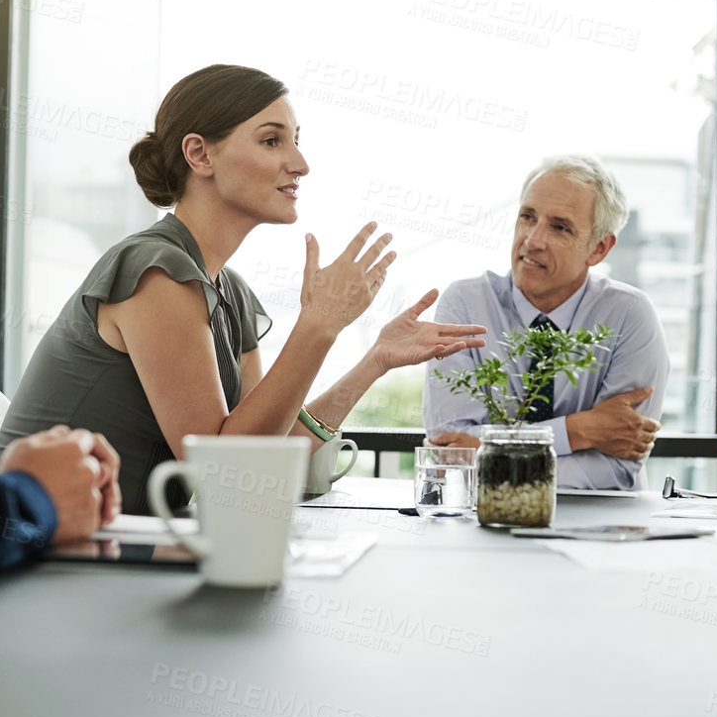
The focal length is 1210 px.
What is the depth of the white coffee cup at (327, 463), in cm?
201.4
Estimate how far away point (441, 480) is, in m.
1.795
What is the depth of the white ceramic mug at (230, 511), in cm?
97.6
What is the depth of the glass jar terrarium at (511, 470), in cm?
151.0
